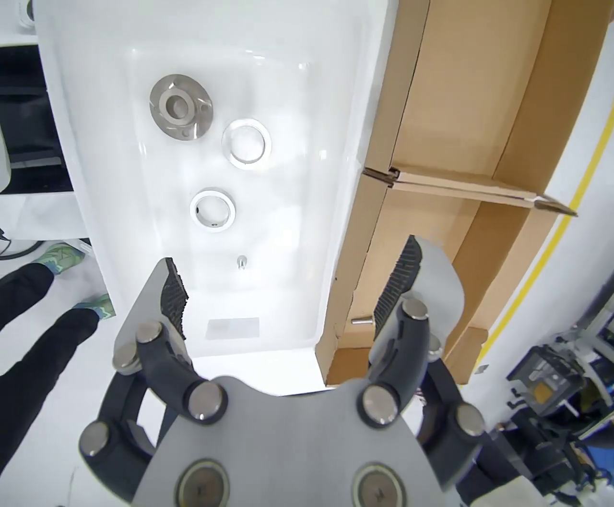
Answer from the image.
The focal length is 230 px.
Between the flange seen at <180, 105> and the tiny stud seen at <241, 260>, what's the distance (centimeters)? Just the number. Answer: 17.9
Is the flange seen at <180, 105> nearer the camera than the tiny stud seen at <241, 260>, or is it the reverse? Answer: flange
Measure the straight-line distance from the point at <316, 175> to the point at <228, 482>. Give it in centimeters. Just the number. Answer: 26.1
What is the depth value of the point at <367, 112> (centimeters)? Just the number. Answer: 24.2
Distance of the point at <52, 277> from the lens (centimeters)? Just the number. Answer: 84.0
